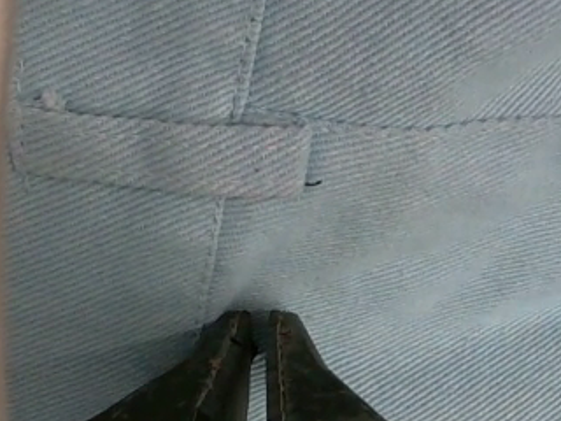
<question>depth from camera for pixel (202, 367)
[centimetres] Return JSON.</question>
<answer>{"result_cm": 10.6}</answer>
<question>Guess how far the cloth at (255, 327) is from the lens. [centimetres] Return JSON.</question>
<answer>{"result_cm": 13.0}</answer>
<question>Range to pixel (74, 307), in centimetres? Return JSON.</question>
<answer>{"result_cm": 13.4}</answer>
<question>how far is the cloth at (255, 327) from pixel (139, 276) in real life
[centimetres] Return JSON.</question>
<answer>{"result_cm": 2.4}</answer>
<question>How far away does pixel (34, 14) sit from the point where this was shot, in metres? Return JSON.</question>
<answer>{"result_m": 0.113}</answer>
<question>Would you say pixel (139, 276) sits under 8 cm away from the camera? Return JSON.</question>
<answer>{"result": false}</answer>
